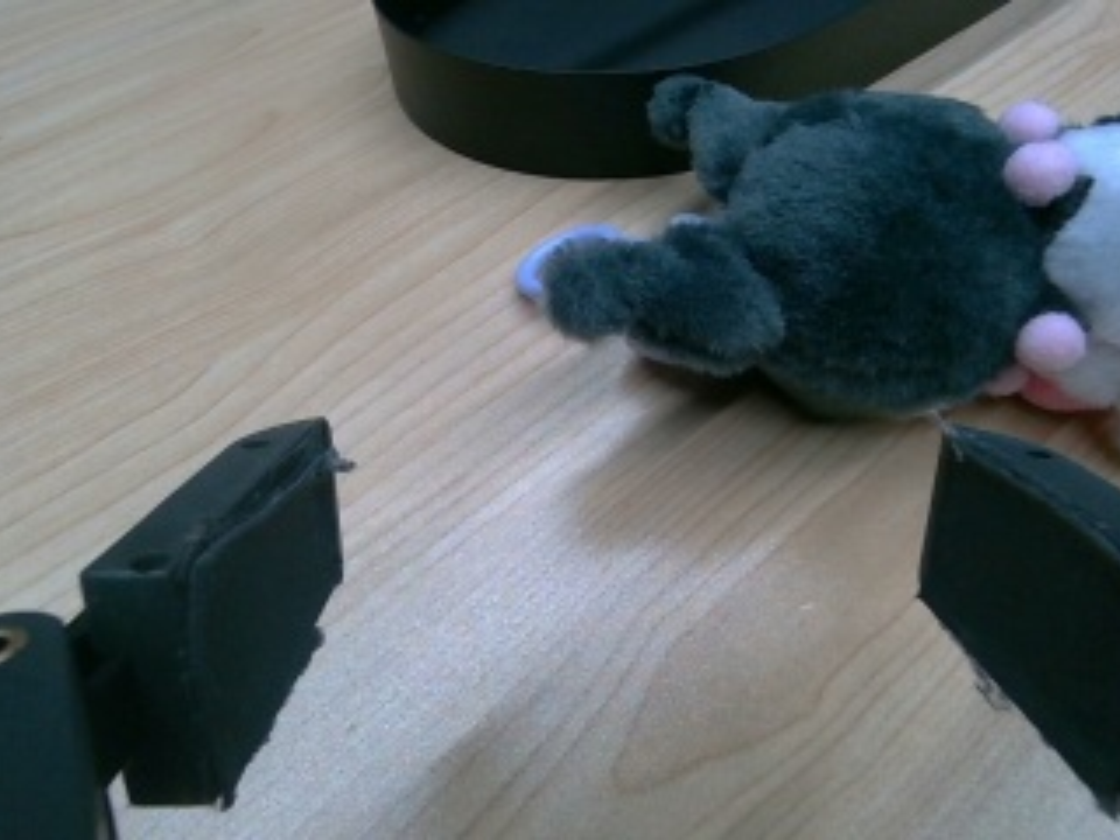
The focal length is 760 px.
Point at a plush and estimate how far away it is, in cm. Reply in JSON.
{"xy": [939, 253], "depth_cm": 12.4}
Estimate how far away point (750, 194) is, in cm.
14.1
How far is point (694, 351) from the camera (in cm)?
13.1
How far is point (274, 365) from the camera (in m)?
0.178
